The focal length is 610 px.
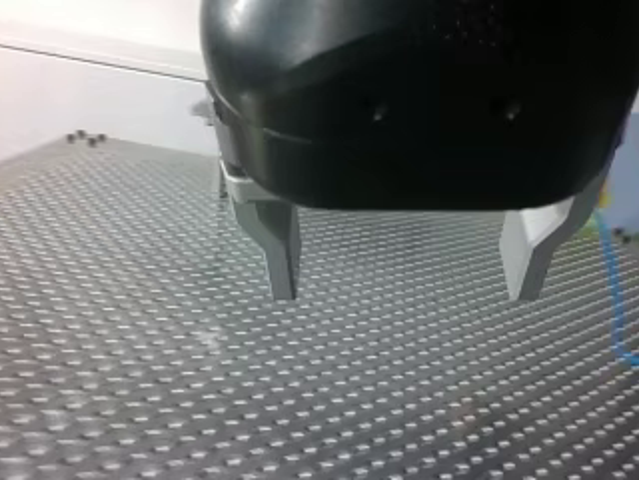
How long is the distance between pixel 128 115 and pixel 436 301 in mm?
1092

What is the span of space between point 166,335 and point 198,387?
65mm

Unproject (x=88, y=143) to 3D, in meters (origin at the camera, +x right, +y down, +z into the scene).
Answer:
(-0.314, -0.132, 0.859)

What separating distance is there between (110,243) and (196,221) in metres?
0.10

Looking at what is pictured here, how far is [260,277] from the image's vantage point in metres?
0.55

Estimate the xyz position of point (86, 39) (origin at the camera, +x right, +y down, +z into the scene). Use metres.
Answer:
(-0.507, -0.439, 1.384)

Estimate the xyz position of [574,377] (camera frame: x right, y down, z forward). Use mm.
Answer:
(200, 108, 464)

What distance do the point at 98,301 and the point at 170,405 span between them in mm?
140

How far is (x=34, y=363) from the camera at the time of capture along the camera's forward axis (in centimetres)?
39.7

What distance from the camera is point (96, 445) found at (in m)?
0.34

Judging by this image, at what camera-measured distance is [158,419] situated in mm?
362

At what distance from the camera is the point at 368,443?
14.35 inches

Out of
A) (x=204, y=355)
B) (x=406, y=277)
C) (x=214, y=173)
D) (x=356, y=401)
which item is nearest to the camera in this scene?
(x=356, y=401)

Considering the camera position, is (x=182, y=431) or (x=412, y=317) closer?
(x=182, y=431)

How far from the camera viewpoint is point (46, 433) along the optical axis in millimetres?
341

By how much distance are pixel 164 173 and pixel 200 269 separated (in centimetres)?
27.1

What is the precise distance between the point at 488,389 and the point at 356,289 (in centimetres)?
16.4

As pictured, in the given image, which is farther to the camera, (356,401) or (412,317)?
(412,317)

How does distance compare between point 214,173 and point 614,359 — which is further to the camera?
point 214,173

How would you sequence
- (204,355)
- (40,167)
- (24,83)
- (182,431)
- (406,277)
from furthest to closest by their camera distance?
(24,83)
(40,167)
(406,277)
(204,355)
(182,431)

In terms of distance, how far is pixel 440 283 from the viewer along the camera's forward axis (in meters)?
0.59

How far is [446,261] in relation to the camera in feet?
2.13

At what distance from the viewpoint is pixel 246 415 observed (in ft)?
1.23
